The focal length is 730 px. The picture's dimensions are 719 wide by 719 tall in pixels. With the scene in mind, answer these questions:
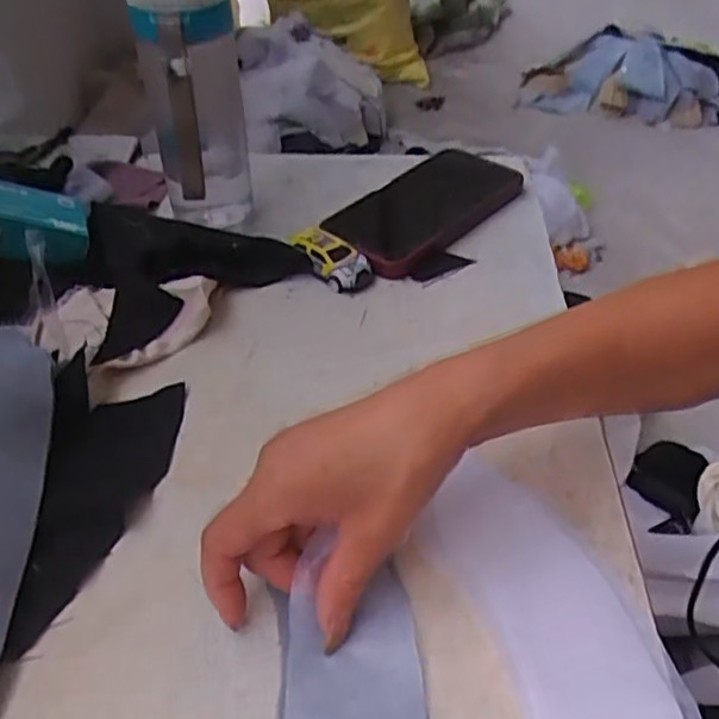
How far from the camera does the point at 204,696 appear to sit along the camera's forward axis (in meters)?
0.30

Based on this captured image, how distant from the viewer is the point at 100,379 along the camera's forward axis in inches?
16.48

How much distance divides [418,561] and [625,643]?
9.5 centimetres

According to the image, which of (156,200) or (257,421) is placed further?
(156,200)

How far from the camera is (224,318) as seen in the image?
0.47 meters

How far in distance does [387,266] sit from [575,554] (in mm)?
234

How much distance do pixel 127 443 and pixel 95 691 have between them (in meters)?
0.13

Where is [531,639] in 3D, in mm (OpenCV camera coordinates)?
(75, 122, 318)

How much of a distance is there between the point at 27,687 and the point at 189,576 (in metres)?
0.08

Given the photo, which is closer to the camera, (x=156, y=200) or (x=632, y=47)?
(x=156, y=200)

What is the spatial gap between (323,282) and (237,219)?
10.8 cm

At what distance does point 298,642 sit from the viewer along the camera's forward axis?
31.0 centimetres

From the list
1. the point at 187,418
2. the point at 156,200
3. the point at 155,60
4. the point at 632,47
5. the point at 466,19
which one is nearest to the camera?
the point at 187,418

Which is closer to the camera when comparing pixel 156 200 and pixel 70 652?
pixel 70 652

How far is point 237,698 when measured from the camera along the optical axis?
301mm

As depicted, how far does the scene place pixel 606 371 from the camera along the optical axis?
326mm

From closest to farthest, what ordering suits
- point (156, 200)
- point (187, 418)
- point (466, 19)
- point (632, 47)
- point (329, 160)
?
point (187, 418), point (156, 200), point (329, 160), point (632, 47), point (466, 19)

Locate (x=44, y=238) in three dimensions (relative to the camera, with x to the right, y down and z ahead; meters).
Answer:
(-0.202, -0.077, 0.470)

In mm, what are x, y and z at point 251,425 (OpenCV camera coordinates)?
(-61, 37, 413)

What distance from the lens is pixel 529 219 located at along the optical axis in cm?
56.2

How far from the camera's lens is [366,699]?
0.978ft

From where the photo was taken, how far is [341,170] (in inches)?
24.42

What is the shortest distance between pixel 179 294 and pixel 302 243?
0.315ft
